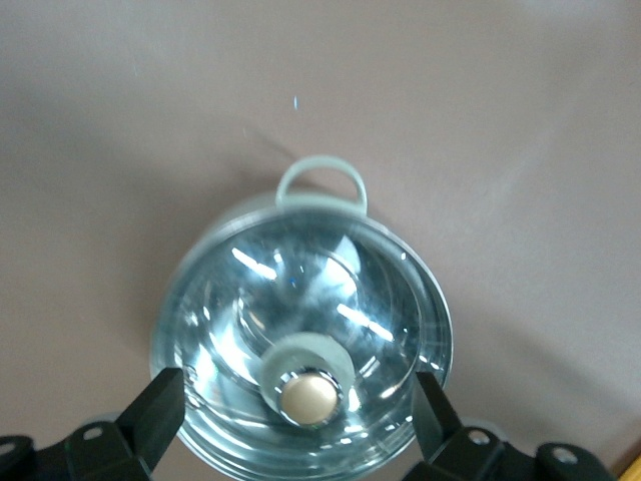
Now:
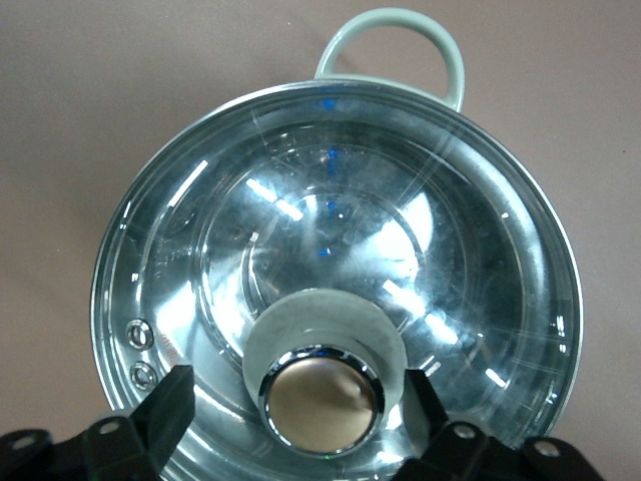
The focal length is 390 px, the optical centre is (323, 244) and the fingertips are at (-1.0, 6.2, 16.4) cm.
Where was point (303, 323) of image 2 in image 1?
[291, 357]
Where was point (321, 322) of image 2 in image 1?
[300, 355]
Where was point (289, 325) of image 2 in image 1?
[285, 358]
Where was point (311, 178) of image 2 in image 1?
[276, 244]
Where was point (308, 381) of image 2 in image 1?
[300, 388]
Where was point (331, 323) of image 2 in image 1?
[306, 354]
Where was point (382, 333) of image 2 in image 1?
[335, 355]
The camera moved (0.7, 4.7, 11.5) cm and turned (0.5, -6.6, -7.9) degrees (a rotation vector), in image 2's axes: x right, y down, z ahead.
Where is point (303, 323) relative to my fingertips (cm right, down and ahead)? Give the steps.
In image 1: (291, 357)
Lens distortion: small
Corrected for the turn = (291, 357) rotated by (-0.5, 6.6, 7.9) degrees = (320, 358)
Disparity in y = 358 - 323 = 35 px
Pixels from centre = 358 - 244 = 114 px
Depth = (focal length * move down - pixels from centre * move ahead) / disparity = (390 * 4.7 - 114 * 11.5) / 35 = (1833 - 1311) / 35 = 522 / 35 = 14.9 cm
Right of the camera = (x - centre x) * depth / focal length = (303 - 323) * 14.9 / 390 = -0.8 cm
Down from the camera = (y - centre y) * depth / focal length = (323 - 244) * 14.9 / 390 = 3.0 cm
Offset = (right, down, depth) - fingertips = (-0.8, 3.0, 14.9) - (-1.0, 6.2, 16.4) = (0.2, -3.2, -1.5) cm
Would the fingertips close on that exact spot? no
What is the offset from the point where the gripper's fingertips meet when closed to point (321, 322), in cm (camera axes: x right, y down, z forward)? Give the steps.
In image 1: (300, 355)
Lens distortion: small
Corrected for the turn = (300, 355) rotated by (-0.5, 6.6, 7.9) degrees = (330, 357)
Disparity in y = 357 - 322 = 35 px
Pixels from centre = 357 - 244 = 113 px
Depth = (focal length * move down - pixels from centre * move ahead) / disparity = (390 * 4.7 - 113 * 11.5) / 35 = (1833 - 1299.5) / 35 = 533.5 / 35 = 15.2 cm
Right of the camera = (x - centre x) * depth / focal length = (321 - 323) * 15.2 / 390 = -0.1 cm
Down from the camera = (y - centre y) * depth / focal length = (322 - 244) * 15.2 / 390 = 3.0 cm
Offset = (right, down, depth) - fingertips = (-0.1, 3.0, 15.2) - (-1.0, 6.2, 16.4) = (0.9, -3.2, -1.2) cm
Would the fingertips close on that exact spot? no
